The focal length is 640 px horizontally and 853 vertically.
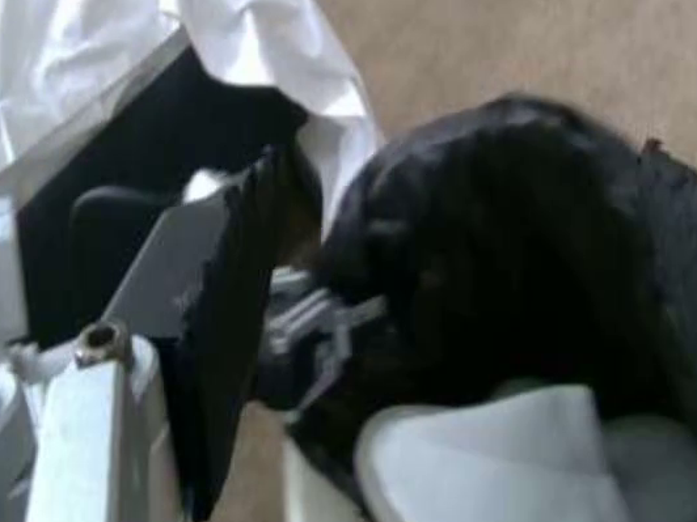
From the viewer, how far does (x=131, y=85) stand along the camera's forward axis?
692 millimetres

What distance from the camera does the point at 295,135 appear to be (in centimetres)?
81.0

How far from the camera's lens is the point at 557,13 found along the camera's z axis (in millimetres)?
983

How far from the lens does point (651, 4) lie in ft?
2.88

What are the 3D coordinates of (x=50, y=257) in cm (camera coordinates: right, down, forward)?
(-31.7, -0.5, 72.3)

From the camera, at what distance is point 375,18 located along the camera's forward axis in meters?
1.28

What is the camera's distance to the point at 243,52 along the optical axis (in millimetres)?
684

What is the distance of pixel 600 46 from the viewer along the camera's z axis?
0.89 m

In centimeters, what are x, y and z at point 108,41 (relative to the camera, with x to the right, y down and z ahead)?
(-23.7, -16.5, 65.0)

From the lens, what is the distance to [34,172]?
67.5 centimetres

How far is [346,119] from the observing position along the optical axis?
771 mm

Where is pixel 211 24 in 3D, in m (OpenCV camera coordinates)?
(-0.140, -0.185, 0.667)
